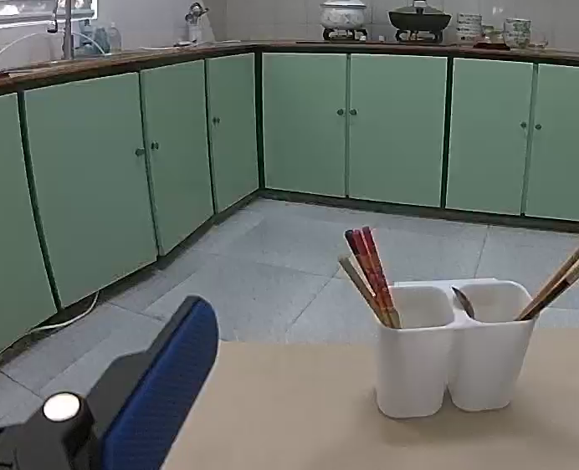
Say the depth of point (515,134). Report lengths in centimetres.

198.7 cm.

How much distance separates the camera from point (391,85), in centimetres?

216.0 cm.

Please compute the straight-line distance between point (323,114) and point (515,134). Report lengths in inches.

35.1 in.

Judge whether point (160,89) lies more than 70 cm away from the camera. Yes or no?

Yes.

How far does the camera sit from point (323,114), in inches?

92.9 in.

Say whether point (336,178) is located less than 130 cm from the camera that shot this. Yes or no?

No.

